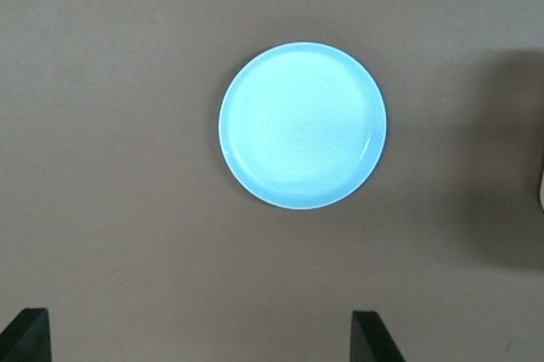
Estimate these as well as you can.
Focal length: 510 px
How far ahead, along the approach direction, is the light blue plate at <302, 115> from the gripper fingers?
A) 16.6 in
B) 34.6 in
A) 16.6 in

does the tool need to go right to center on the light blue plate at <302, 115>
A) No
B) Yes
B) Yes

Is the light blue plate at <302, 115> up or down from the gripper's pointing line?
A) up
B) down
A) up

